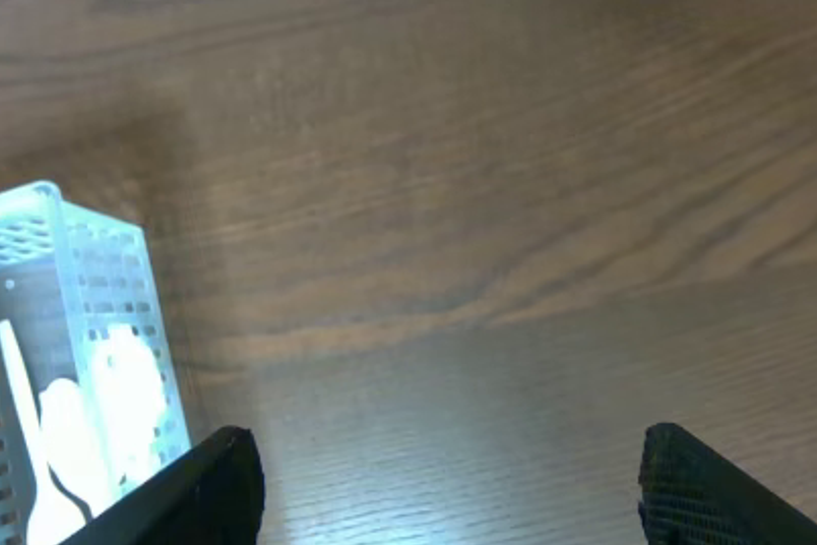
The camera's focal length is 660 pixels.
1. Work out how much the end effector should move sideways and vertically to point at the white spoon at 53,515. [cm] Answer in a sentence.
The move is 22.2 centimetres left and 22.9 centimetres down.
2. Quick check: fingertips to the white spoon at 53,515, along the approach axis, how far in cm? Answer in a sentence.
It's 20.1 centimetres.
